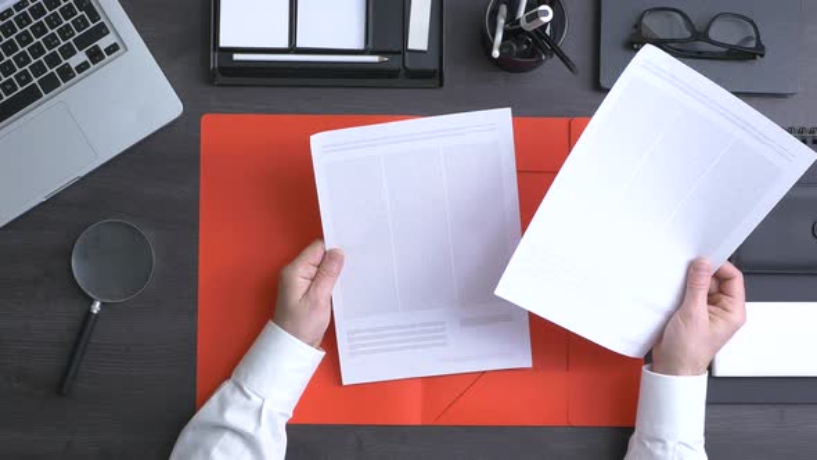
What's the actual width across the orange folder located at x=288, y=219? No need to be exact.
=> The width of the orange folder located at x=288, y=219 is 409 millimetres.
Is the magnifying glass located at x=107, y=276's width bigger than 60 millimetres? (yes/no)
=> Yes.
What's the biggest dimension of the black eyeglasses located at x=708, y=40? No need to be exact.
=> At full length, the black eyeglasses located at x=708, y=40 measures close to 142 millimetres.
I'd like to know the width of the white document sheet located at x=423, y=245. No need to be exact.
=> The width across the white document sheet located at x=423, y=245 works out to 206 millimetres.
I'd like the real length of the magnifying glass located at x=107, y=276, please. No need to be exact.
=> At its longest, the magnifying glass located at x=107, y=276 measures roughly 202 millimetres.
